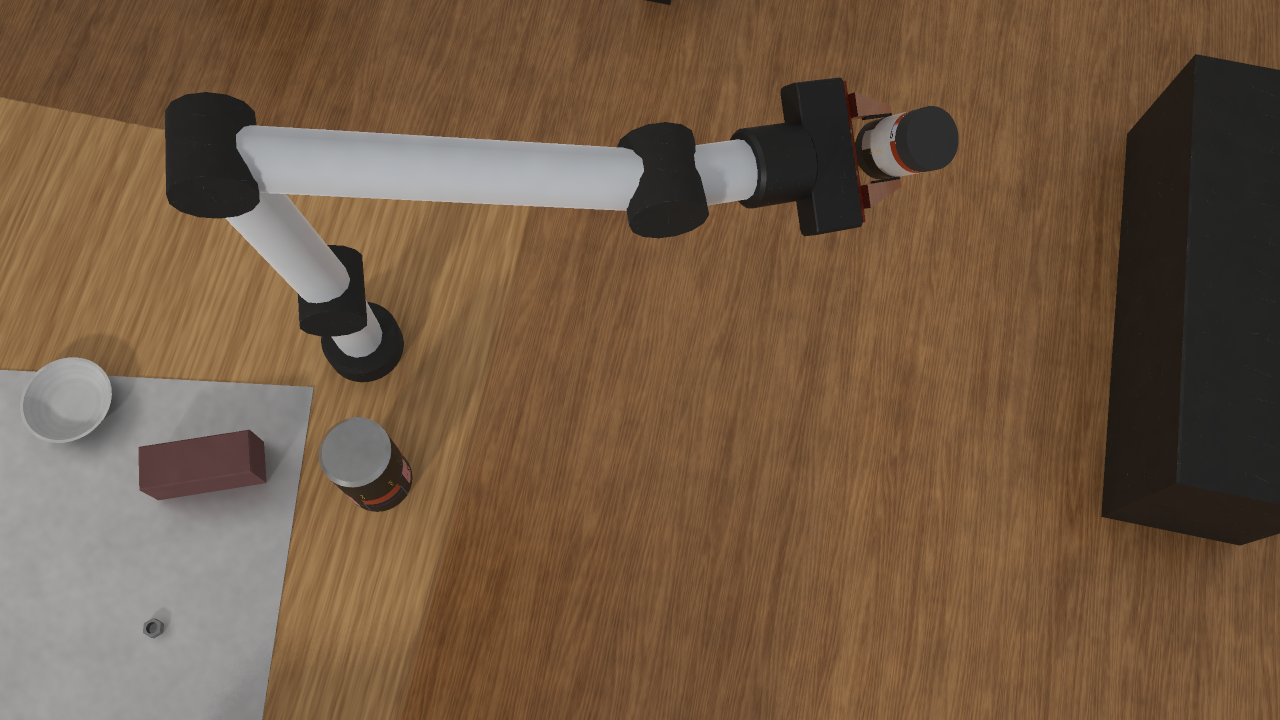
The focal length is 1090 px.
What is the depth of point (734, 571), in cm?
198.0
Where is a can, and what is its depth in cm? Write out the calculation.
Location: (365, 464)
Opposite edges: (341, 490), (391, 439)
Span in pixels = √((391 - 341)² + (490 - 439)²) = 71 px
True span ≈ 6.4 cm
Depth = focal length · true span / span in pixels = 1090 · 6.4 / 71 = 98.3 cm
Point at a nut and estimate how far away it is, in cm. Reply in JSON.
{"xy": [149, 624], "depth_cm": 105.0}
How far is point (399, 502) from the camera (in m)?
1.093
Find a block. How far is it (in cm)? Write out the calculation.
Location: (201, 465)
Opposite edges: (197, 438), (205, 492)
Span in pixels = √((205 - 197)² + (492 - 438)²) = 55 px
True span ≈ 5.3 cm
Depth = focal length · true span / span in pixels = 1090 · 5.3 / 55 = 105.0 cm
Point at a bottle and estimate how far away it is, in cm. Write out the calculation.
Location: (907, 143)
Opposite edges: (856, 151), (957, 133)
Span in pixels = √((957 - 856)² + (151 - 133)²) = 103 px
True span ≈ 8.3 cm
Depth = focal length · true span / span in pixels = 1090 · 8.3 / 103 = 87.8 cm
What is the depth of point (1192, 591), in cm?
199.0
